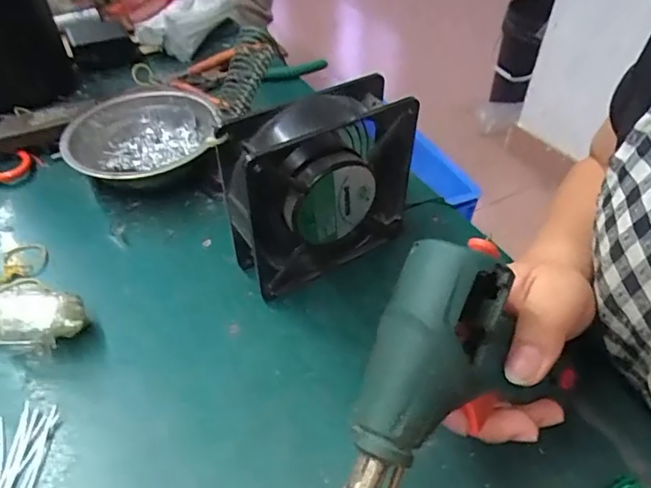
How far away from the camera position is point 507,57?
184.1 centimetres

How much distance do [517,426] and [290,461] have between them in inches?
4.58

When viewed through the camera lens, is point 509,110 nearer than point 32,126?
No

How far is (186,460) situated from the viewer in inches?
10.62

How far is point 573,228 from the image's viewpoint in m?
0.329

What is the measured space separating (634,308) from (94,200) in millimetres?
392

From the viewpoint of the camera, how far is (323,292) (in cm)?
35.0

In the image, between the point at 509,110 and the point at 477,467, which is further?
the point at 509,110

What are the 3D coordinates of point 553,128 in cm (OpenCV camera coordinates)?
(71.4, -36.2, 158.1)

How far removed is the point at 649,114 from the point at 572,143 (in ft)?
4.628

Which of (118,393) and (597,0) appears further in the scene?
(597,0)

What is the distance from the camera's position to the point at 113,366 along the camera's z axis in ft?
1.037

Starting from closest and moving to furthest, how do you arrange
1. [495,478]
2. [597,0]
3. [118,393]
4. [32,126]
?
1. [495,478]
2. [118,393]
3. [32,126]
4. [597,0]

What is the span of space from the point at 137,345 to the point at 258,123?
16.0 cm

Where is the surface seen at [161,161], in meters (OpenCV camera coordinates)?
(-0.144, -0.072, 0.450)

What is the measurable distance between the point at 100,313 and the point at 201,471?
0.444 feet

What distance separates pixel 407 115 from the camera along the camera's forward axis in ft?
0.996

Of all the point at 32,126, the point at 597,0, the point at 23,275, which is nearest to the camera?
the point at 23,275

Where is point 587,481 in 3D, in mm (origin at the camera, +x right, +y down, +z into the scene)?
(137, 124, 263)

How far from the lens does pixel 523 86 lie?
5.956 ft

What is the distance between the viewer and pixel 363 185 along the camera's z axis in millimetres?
322

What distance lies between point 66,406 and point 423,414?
215mm

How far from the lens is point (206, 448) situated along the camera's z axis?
10.76 inches
